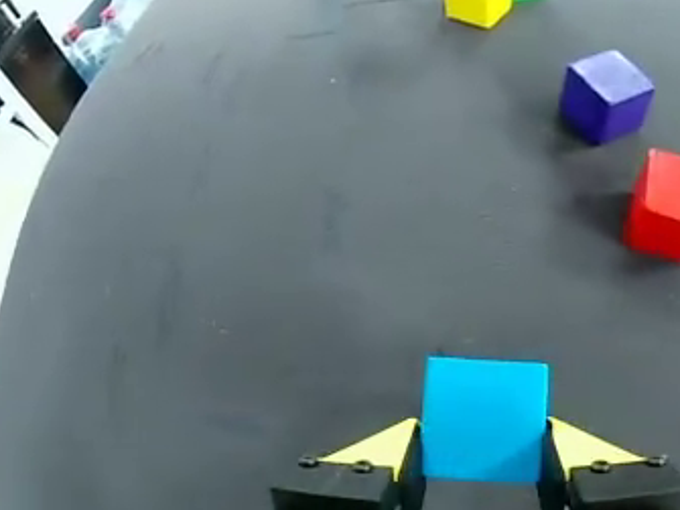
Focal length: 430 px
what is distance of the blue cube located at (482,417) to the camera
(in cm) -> The depth is 9.4cm.
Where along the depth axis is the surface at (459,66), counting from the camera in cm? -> 21.4cm.
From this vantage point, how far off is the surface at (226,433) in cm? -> 16.5cm, roughly.
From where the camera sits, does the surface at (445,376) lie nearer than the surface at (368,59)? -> yes
